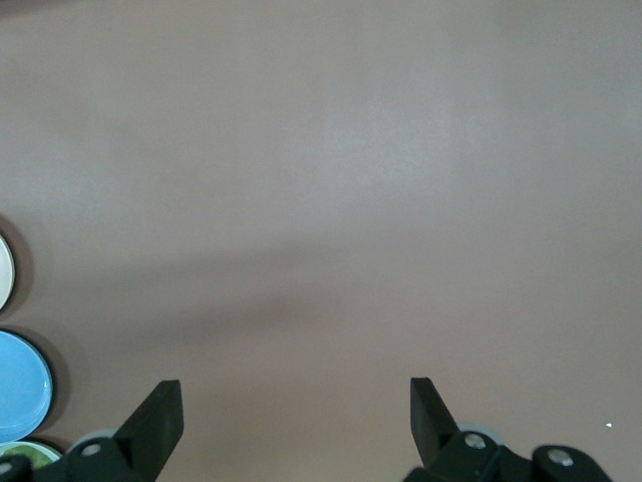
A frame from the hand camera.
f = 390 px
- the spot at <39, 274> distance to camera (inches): 25.1
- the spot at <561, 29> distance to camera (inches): 22.7
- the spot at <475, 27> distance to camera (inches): 22.8
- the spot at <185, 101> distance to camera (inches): 23.6
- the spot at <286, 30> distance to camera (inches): 23.0
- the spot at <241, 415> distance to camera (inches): 25.9
